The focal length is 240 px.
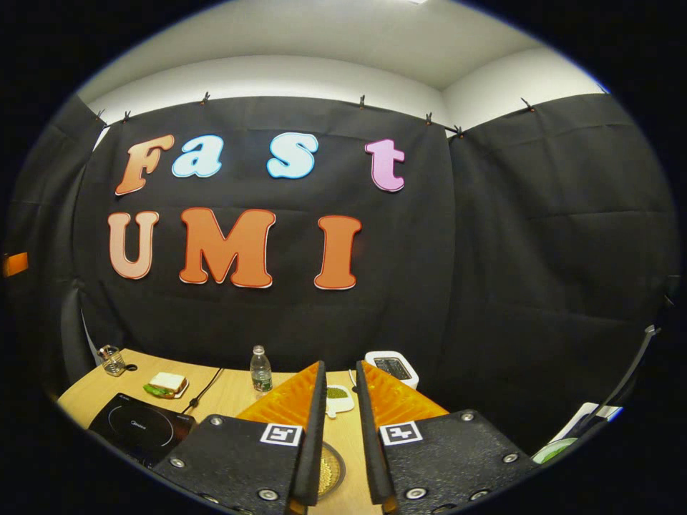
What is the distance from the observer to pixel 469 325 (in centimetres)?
79.1

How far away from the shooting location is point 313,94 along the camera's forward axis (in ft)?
2.734

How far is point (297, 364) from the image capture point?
2.620ft

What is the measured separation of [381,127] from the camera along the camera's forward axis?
2.743 ft

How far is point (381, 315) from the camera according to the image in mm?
857

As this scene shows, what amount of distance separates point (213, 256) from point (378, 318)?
675 mm

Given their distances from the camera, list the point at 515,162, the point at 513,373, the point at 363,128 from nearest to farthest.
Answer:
the point at 513,373 < the point at 515,162 < the point at 363,128

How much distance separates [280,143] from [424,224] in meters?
0.677

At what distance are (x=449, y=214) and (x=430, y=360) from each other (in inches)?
29.77

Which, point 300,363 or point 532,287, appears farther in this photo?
point 300,363

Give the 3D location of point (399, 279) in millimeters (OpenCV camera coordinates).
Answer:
(219, 96, 865)

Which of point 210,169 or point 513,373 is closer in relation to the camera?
point 513,373

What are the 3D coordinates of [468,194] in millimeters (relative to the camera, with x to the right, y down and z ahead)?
(565, -323, 886)

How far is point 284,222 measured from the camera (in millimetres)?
771

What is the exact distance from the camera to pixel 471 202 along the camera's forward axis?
869 millimetres

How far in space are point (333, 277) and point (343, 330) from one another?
0.772 ft

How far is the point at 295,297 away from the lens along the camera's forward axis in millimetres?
789

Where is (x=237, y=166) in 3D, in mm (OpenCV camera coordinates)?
(-394, -390, 725)

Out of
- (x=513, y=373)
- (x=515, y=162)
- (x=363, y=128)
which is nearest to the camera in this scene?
(x=513, y=373)

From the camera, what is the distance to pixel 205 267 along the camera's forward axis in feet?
2.339

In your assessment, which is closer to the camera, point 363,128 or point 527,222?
point 527,222

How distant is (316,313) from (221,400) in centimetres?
49.1

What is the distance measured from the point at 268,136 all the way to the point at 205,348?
3.236 feet
